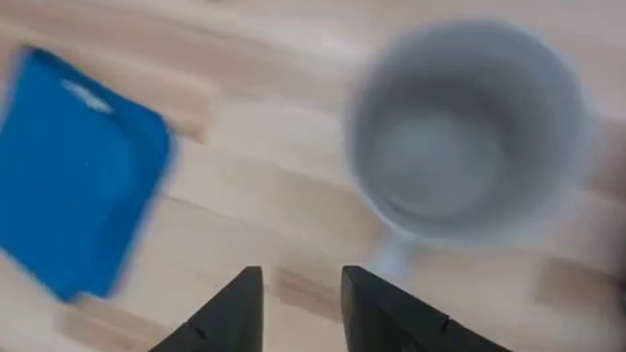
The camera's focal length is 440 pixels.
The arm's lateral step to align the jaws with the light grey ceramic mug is 4.8 inches right.
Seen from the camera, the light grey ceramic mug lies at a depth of 10.9 inches.
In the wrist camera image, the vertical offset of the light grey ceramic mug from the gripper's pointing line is 0.3 inches up.
